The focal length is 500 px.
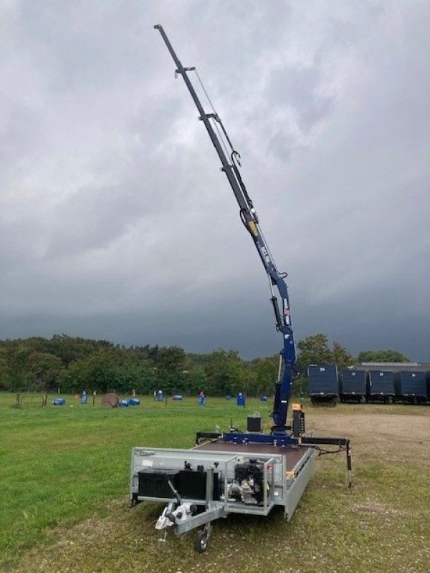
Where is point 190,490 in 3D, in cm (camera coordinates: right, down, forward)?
(-30, 254, 621)

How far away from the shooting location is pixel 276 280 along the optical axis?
1326 centimetres

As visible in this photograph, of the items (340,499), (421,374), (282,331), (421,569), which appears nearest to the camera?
(421,569)

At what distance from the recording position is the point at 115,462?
37.5ft

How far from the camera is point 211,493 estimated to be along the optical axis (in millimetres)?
6105

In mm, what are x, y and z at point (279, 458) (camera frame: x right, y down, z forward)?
(821, 2183, 6336)

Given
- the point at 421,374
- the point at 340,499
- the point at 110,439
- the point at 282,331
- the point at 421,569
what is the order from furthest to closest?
the point at 421,374
the point at 110,439
the point at 282,331
the point at 340,499
the point at 421,569

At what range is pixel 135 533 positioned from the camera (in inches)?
254

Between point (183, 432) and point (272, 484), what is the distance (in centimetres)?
1206

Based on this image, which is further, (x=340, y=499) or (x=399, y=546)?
(x=340, y=499)

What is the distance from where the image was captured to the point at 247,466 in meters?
6.15

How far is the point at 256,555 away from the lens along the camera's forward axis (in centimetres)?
583

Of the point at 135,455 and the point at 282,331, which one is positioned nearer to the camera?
the point at 135,455

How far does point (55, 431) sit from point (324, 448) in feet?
32.3

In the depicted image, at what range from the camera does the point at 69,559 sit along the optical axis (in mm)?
5652

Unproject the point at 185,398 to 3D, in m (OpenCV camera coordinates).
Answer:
(-3.52, 13.29, 59.28)

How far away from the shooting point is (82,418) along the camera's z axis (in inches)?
952

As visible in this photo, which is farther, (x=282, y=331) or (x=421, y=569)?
(x=282, y=331)

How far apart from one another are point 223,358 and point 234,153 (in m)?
58.1

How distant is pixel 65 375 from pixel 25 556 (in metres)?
70.7

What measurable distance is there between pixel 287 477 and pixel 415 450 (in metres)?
9.48

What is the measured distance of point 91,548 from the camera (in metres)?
5.97

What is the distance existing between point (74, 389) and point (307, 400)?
38.4 meters
